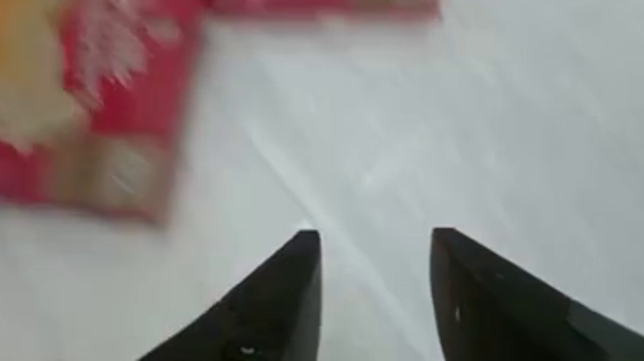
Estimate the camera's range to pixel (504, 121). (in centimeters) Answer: 24.1
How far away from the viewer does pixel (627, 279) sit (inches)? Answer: 8.9
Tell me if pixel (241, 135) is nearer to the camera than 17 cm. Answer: no
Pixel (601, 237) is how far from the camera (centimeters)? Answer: 22.9
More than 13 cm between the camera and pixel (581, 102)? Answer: yes
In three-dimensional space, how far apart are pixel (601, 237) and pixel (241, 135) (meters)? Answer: 0.150
